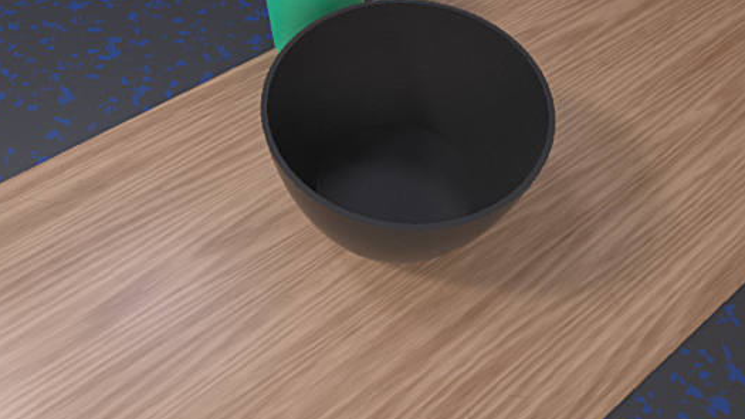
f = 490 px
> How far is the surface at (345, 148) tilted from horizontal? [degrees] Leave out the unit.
1
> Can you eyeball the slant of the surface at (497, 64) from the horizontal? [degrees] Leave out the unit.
85
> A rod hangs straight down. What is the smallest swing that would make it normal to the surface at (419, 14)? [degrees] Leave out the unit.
88
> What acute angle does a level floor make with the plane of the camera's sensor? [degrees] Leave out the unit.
27
